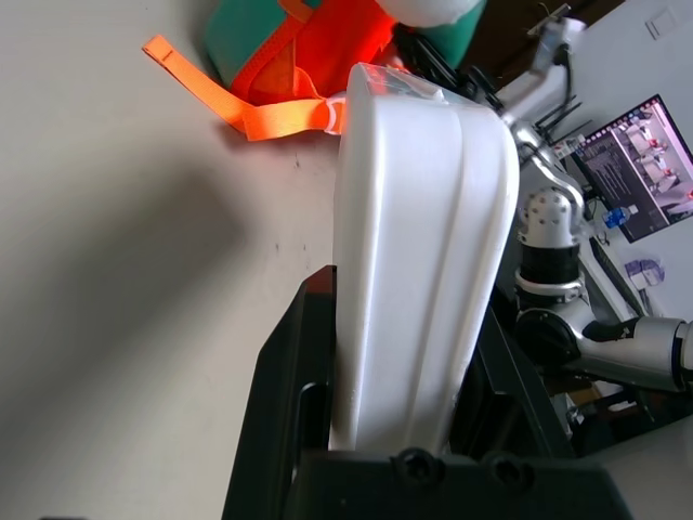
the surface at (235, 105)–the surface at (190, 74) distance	4.1 cm.
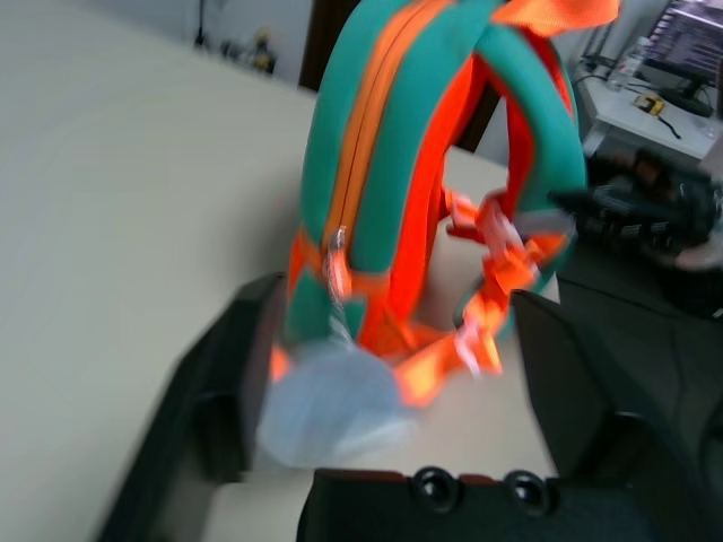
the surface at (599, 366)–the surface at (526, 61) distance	20.5 cm.
